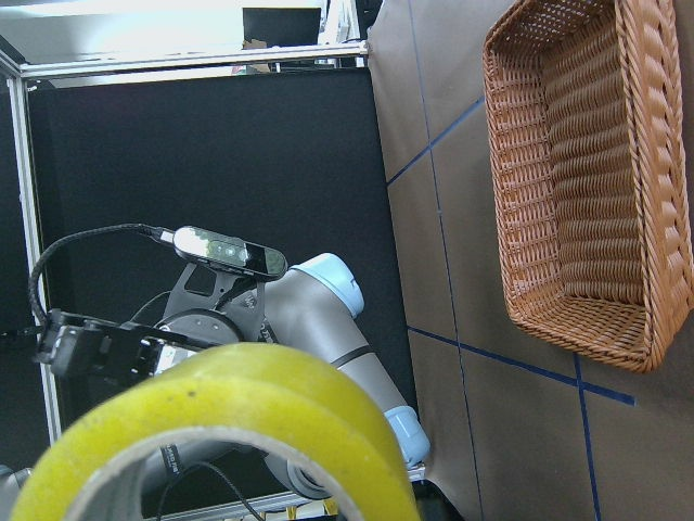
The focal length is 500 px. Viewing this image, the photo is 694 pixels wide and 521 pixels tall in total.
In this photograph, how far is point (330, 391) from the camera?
0.113 m

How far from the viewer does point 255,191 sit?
138.5cm

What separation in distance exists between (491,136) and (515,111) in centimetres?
3.7

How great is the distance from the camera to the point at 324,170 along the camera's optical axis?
1407mm

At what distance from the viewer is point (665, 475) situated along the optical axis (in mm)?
471

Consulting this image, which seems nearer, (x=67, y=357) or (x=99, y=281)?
(x=67, y=357)

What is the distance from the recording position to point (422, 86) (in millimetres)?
1003

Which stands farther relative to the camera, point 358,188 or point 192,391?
point 358,188

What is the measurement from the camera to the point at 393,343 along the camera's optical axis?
1.404 metres

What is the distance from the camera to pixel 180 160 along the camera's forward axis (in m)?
1.362

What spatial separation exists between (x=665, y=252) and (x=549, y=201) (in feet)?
0.698

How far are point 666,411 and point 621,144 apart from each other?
0.249 meters

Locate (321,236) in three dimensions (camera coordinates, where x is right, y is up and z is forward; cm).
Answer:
(-7.5, 6.4, 140.0)

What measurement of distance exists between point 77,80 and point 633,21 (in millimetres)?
1378

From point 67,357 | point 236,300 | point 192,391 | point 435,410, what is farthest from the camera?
point 435,410

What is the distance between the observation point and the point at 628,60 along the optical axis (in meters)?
0.362

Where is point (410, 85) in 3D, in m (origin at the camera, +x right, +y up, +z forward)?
(0.134, 0.374, 1.081)

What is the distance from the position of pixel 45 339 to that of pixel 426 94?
32.69 inches

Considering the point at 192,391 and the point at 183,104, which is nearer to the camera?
the point at 192,391

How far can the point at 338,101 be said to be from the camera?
4.649 feet

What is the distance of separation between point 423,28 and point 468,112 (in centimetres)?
25.9

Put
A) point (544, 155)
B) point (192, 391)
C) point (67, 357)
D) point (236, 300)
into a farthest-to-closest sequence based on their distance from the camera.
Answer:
point (544, 155), point (236, 300), point (67, 357), point (192, 391)

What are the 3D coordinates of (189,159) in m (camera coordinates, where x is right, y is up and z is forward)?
(-0.433, 0.272, 1.365)
